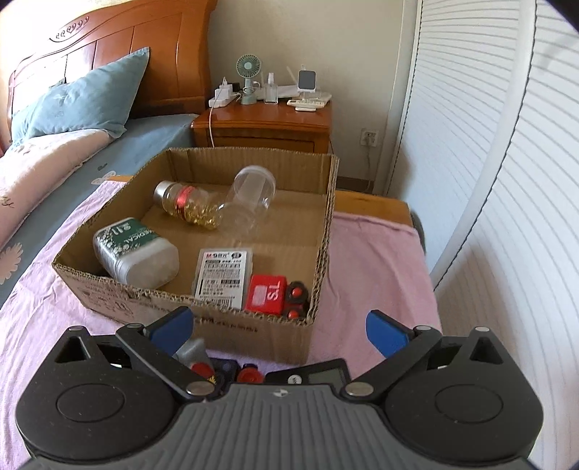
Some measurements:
Quick one: depth of the point at 361,59? I need it in cm. A rough figure will do. -> ~90 cm
How much distance lies between the point at 305,38 and the point at 405,153, point to point? I need it in cm. A rough figure will do. -> ~65 cm
Using depth, how far is the point at 264,33 from the point at 361,59? I need it in cm. A rough figure will do. -> ~43 cm
How far off is the point at 396,434 from whoever took this picture? I need it in cm. A rough figure will do. -> ~4 cm
